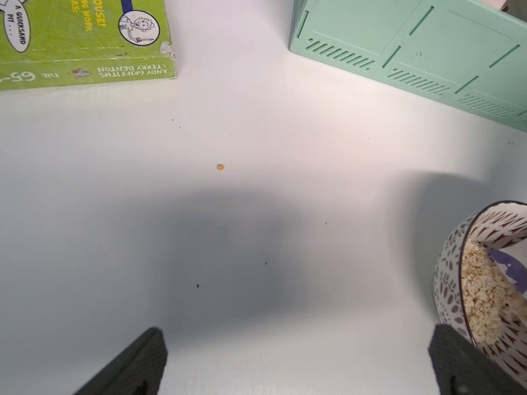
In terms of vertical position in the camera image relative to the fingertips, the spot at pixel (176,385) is further down.
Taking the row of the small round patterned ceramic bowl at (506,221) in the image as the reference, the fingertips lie below it.
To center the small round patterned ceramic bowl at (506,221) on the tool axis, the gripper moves 15.2 cm right and 3.3 cm down.
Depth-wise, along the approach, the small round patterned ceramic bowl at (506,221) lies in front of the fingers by 10.3 cm.
